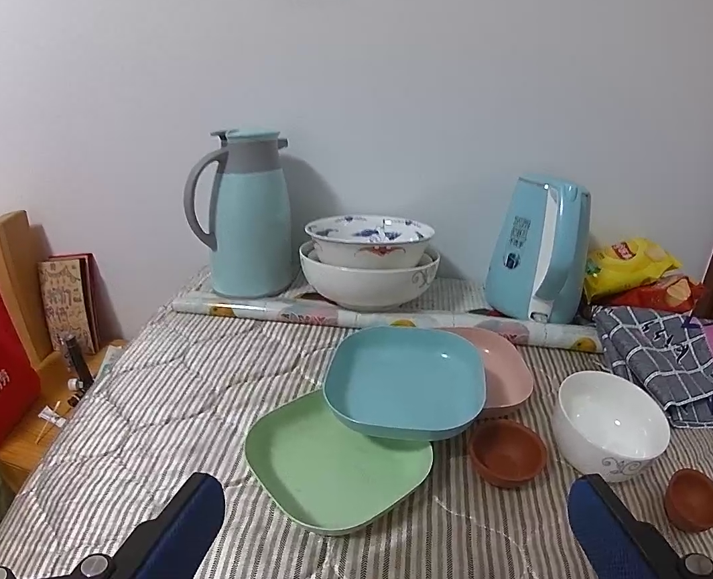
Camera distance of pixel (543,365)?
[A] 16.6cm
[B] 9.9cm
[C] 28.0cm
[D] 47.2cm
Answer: [D]
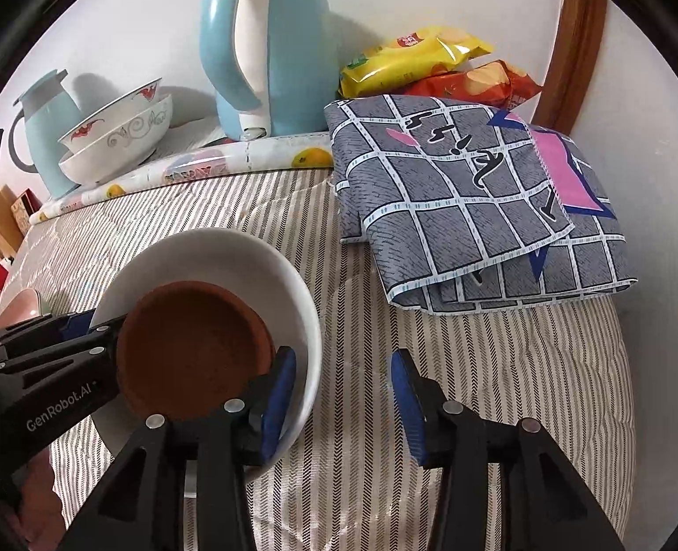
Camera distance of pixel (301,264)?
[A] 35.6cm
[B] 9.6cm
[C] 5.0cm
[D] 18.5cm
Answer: [D]
